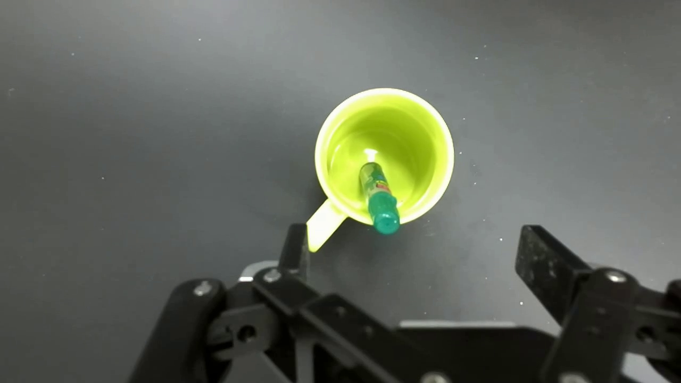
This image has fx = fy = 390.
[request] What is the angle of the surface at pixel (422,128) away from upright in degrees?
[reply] 2 degrees
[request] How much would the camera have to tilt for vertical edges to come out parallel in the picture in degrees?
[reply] 87 degrees
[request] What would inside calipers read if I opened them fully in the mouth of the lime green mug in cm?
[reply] 7.7 cm
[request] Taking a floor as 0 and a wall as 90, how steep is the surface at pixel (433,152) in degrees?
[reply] 88 degrees
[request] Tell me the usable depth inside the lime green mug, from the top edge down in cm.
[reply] 9.4 cm
